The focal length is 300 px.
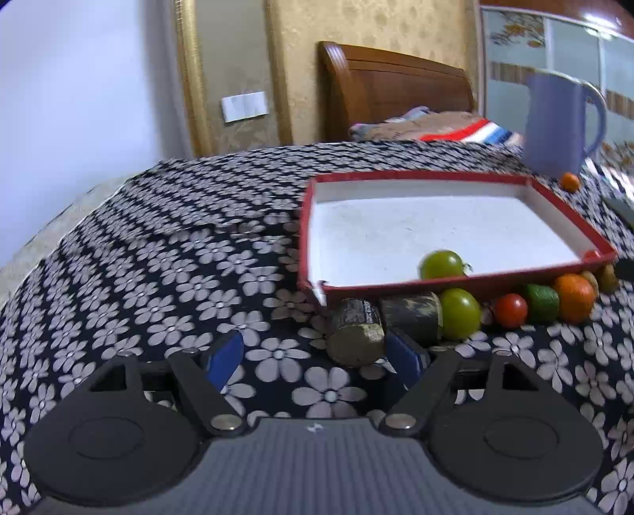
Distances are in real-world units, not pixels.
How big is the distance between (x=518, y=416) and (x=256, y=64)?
1.159 meters

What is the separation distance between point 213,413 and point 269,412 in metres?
0.095

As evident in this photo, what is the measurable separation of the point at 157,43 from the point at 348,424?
44.19 inches

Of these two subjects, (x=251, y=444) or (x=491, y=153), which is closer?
(x=251, y=444)

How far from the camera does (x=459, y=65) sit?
2.008 meters

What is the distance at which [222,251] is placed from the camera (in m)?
0.297

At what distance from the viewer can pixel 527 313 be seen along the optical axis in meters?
0.176

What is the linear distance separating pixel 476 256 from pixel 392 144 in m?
0.450

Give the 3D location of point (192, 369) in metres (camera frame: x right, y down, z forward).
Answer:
(-0.037, 0.032, 0.082)

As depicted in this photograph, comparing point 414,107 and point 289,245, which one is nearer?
point 289,245

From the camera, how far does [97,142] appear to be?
686mm

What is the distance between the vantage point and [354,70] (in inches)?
45.34

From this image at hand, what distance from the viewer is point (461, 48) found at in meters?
1.934

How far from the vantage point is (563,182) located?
0.398 meters

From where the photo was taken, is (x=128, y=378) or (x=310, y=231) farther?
(x=310, y=231)

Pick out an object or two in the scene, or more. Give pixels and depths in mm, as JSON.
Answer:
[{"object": "flowered cloth", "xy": [167, 277], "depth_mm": 265}, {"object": "small red tomato", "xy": [511, 310], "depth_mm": 174}, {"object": "red tray", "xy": [468, 282], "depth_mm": 185}, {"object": "stubby brownish cylinder", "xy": [357, 335], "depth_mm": 156}, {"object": "green tomato", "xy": [460, 313], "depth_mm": 171}]

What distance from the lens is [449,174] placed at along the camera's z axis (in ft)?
1.110

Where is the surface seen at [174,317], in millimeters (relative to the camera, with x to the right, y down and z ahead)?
(-112, 43, 217)
